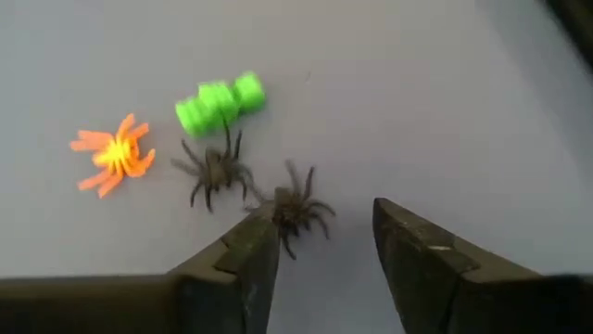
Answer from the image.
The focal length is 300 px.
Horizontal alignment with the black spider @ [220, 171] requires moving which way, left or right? left
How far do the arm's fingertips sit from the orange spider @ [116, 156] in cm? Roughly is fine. 9 centimeters
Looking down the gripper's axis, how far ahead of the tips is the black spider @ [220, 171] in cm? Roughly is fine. 2 centimeters
